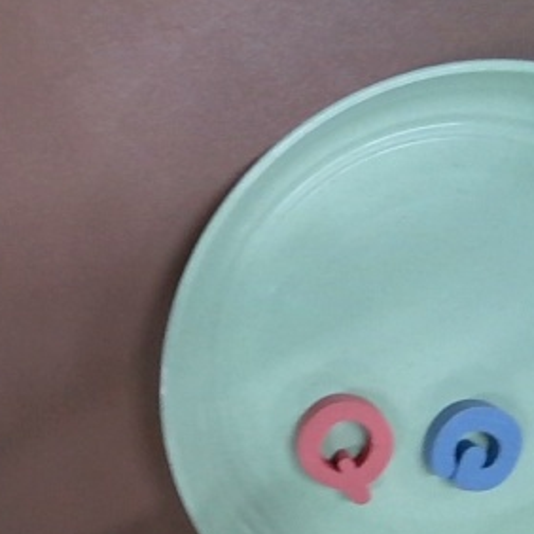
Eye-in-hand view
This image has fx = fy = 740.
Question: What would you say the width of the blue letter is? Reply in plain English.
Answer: That'd be about 33 mm.

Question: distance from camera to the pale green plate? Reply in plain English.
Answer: It's 253 mm away.

